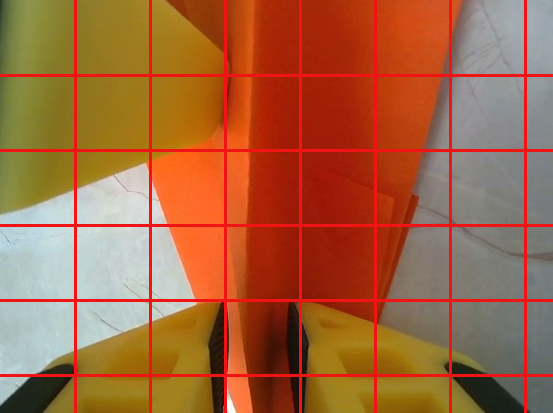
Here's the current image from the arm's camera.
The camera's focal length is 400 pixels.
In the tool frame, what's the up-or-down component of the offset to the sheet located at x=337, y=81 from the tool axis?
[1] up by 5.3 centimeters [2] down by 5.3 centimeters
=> 1
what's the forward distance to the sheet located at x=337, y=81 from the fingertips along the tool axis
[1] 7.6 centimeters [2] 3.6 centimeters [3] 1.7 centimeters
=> 3
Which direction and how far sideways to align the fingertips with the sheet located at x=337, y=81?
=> right by 1.7 centimeters
